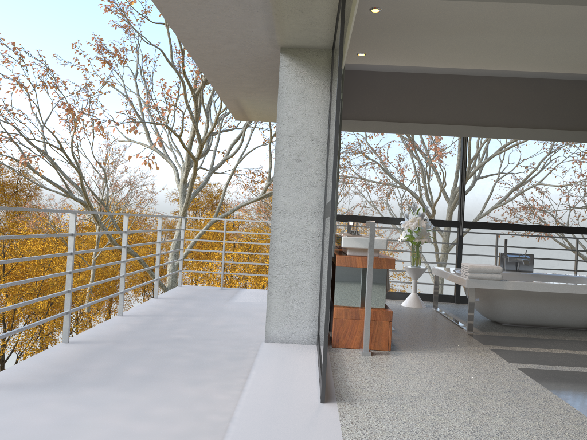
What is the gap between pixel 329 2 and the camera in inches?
124

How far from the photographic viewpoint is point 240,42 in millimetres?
3936

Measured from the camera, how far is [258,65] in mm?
4475

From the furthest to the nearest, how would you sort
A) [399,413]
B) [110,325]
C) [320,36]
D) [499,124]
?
[499,124]
[110,325]
[320,36]
[399,413]

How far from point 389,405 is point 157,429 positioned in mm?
1203

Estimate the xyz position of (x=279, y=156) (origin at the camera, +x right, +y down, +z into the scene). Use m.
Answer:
(-0.11, -0.46, 3.97)

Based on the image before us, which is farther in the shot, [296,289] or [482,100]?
[482,100]

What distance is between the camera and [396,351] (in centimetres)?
389

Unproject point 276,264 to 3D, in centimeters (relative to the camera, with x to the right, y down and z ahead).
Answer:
(-13, 39, 396)

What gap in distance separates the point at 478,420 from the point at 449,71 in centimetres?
508

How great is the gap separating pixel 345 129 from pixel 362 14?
2357mm

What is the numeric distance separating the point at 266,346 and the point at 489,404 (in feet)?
5.41

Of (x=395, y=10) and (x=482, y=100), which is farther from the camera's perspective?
(x=482, y=100)

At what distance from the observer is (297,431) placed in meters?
2.30

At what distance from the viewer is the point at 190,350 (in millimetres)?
3601

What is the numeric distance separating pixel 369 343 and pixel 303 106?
1.90 m

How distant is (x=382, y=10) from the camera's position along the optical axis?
4.32 metres

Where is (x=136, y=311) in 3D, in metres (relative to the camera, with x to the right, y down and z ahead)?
(-1.52, 0.94, 4.94)

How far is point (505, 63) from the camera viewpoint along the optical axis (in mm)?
5489

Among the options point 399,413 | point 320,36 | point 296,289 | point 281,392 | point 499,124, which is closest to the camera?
point 399,413

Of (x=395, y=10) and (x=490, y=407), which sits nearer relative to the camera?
(x=490, y=407)

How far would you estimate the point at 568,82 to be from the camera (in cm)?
664

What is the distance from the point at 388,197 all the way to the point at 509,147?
7.17 metres
